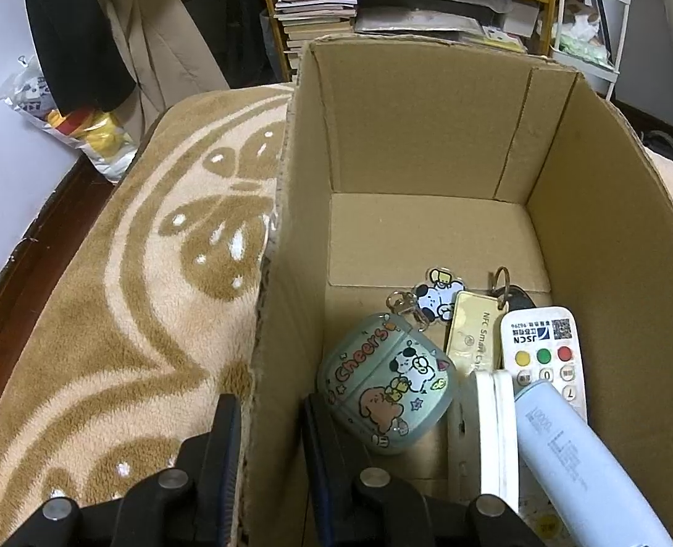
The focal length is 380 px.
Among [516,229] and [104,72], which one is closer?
[516,229]

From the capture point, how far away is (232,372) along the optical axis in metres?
0.195

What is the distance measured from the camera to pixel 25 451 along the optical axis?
16.5 cm

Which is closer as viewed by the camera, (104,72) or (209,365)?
(209,365)

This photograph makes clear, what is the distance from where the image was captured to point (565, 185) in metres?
0.181

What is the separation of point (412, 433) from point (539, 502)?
7.3cm

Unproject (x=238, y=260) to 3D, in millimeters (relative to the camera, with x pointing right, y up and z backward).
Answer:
(-62, 9, -236)

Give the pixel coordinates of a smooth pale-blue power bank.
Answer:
[584,467]

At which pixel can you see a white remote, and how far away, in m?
[547,350], 0.161 m

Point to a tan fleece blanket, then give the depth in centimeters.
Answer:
(127, 300), 22.8 centimeters

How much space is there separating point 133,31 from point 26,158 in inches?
17.00

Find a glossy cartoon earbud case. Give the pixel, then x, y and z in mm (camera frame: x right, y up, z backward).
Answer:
(383, 381), at (20, -43, -151)

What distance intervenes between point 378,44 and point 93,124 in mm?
851

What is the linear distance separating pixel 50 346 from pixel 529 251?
328 millimetres

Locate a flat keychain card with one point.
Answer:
(470, 331)

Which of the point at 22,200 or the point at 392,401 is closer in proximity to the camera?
the point at 392,401

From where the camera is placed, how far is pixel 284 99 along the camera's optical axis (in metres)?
0.350

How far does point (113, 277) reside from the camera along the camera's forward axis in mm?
241

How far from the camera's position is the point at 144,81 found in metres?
0.743

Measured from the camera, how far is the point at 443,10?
753 millimetres

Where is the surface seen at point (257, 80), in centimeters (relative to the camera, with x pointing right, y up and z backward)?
(-19.1, 52.7, -92.6)

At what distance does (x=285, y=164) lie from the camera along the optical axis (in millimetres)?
108
